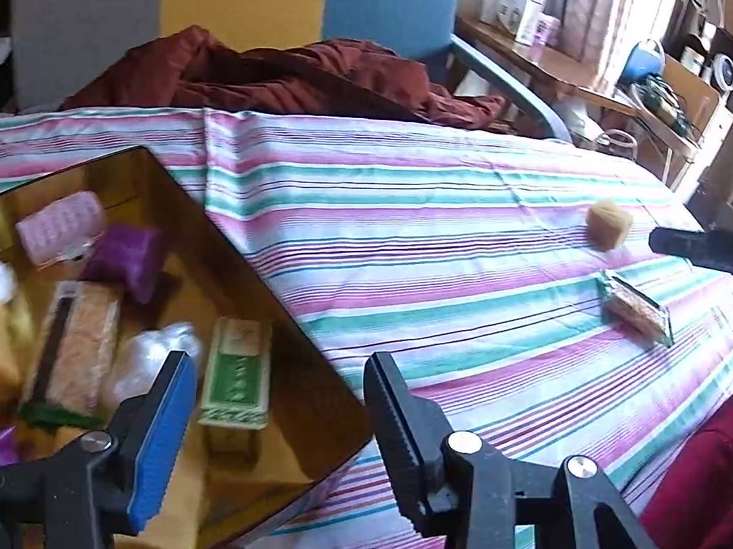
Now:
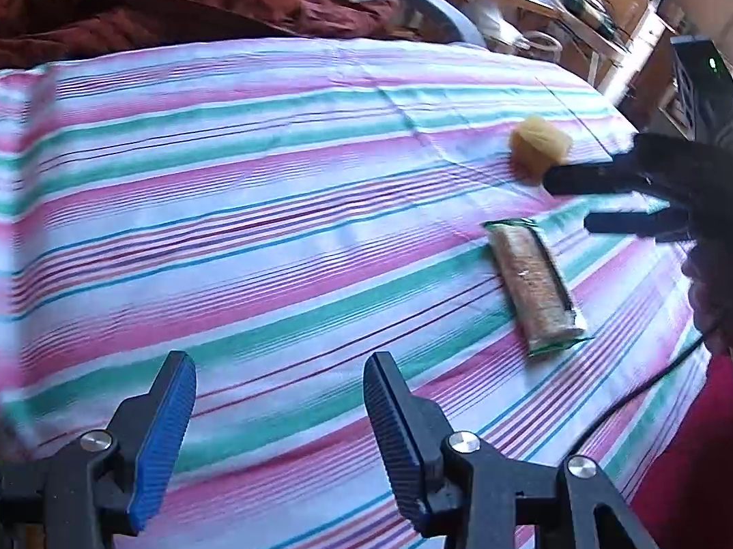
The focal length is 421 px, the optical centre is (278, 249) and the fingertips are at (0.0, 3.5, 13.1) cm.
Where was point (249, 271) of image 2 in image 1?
[421, 275]
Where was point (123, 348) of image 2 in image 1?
[343, 307]
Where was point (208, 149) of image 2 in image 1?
[385, 197]
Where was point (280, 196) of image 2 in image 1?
[435, 234]
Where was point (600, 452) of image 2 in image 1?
[646, 430]
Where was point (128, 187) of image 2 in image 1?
[333, 210]
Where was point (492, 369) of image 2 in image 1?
[569, 360]
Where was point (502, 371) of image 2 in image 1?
[577, 361]
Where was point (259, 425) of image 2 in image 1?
[429, 363]
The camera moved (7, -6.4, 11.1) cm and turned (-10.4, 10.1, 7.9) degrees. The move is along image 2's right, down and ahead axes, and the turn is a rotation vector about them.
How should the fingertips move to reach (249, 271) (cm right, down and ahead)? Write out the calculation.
In image 1: (421, 275)
Lens distortion: too large to triangulate
Depth ~ 23.0 cm
Right of the camera = (x - centre x) * depth / focal length = (249 - 278) * 23.0 / 421 = -1.6 cm
Down from the camera = (y - centre y) * depth / focal length = (271 - 249) * 23.0 / 421 = 1.2 cm
From the fingertips = (right, down, depth) - fingertips = (-1.6, 1.2, 23.0) - (0.0, 3.5, 13.1) = (-1.6, -2.3, 9.9) cm
Between the fingers? no
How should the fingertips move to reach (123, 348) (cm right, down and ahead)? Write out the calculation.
In image 1: (343, 307)
Lens distortion: too large to triangulate
Depth ~ 18.9 cm
Right of the camera ~ -7.5 cm
Down from the camera ~ 4.8 cm
From the fingertips = (right, down, depth) - fingertips = (-7.5, 4.8, 18.9) - (0.0, 3.5, 13.1) = (-7.5, 1.3, 5.8) cm
Between the fingers? no
